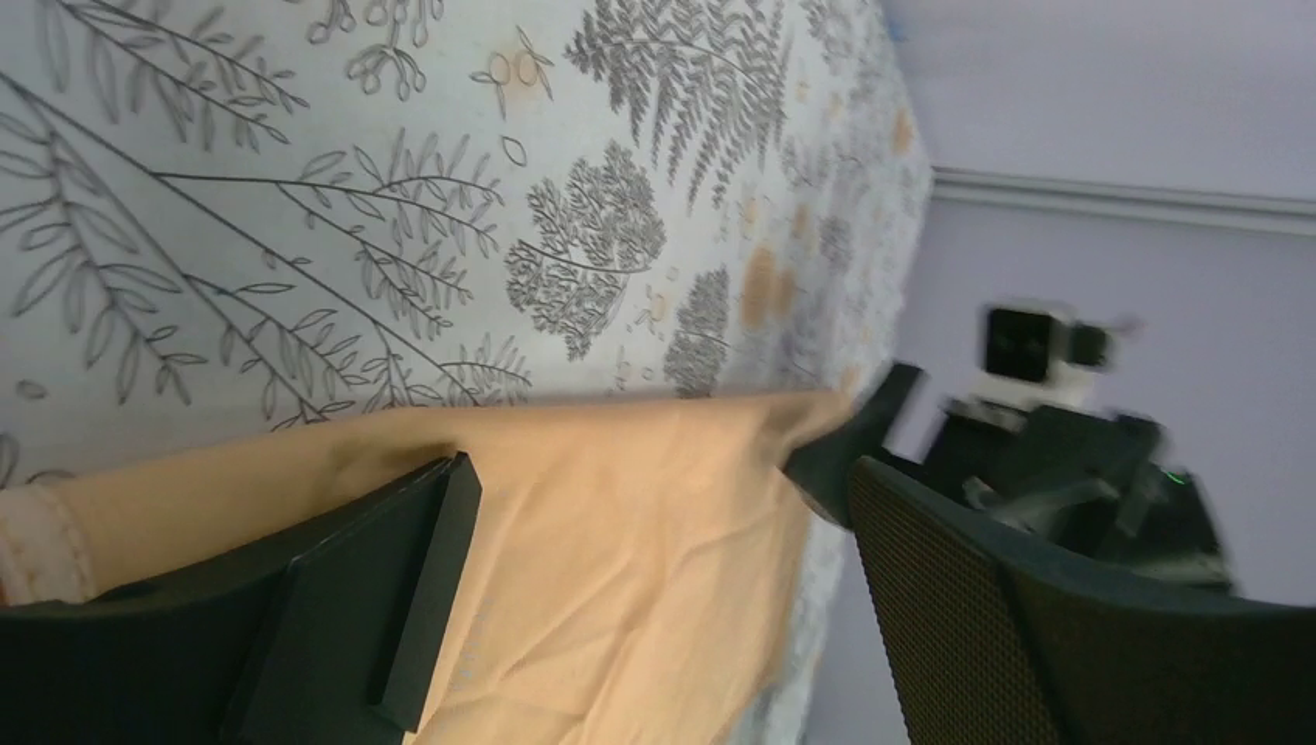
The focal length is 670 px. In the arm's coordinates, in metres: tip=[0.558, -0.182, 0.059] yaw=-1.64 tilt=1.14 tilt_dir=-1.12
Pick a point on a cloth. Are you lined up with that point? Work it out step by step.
Cloth: at (615, 640)
Spot straight below the gripper: (515, 425)
Offset right in the image ≈ 0.047 m
Offset up in the image ≈ -0.113 m
Image right, in the arm's axes = (cos(yaw), sin(yaw)) = (cos(-1.64), sin(-1.64)) = (-0.069, -0.998)
Image up, in the arm's axes = (-sin(yaw), cos(yaw)) = (0.998, -0.069)
Move = offset right * image right + offset up * image up = 0.047 * (-0.069, -0.998) + (-0.113) * (0.998, -0.069) = (-0.116, -0.039) m
Target = tip + move = (0.558, -0.182) + (-0.116, -0.039) = (0.442, -0.221) m
Distance to move = sqrt((-0.116)^2 + (-0.039)^2) = 0.122 m
Lined up (within 0.02 m)? 0.122 >= 0.02, so no
